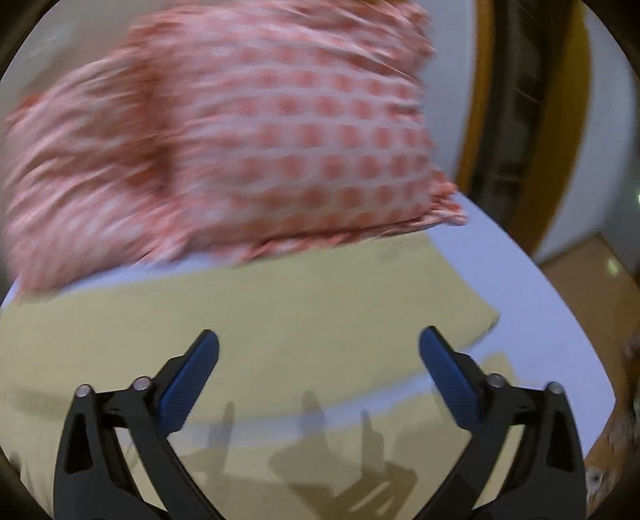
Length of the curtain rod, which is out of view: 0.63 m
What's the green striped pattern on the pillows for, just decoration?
The pattern isn't green stripes; it's pink and white spots.
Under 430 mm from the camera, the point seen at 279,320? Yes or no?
yes
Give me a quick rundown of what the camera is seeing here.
Two pink and white patterned pillows with ruffled edges sit at the back of a white surface, with yellowish-beige fabric laid out in front of them. Two dark gripper fingers with blue pads reach in from the bottom, casting shadows on the fabric. A doorway with a yellow-brown frame and some tan floor show on the right.
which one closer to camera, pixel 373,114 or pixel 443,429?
pixel 443,429
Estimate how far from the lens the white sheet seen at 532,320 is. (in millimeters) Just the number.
208
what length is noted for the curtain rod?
0.63 m
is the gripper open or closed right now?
Open
